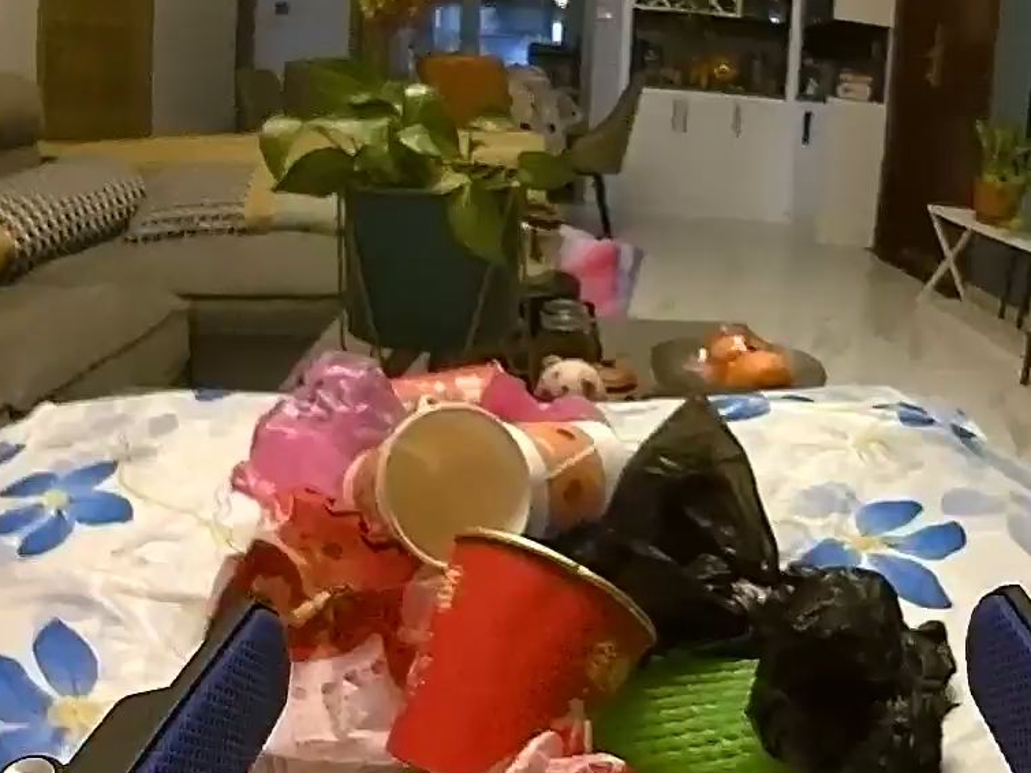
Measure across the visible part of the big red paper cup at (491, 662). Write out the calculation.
Physical span ≈ 5.9 cm
Endpoints: (426, 640), (593, 697)
Span in pixels = √((593 - 426)² + (697 - 640)²) = 176 px
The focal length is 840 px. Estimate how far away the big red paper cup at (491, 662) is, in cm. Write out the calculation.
Depth = focal length × physical span / span in pixels = 840 × 5.9 / 176 = 28.2 cm
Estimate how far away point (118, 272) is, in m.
1.597
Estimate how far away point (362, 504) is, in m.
0.340
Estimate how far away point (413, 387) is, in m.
0.514
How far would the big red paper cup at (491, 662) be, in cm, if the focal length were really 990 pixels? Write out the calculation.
Depth = focal length × physical span / span in pixels = 990 × 5.9 / 176 = 33.2 cm
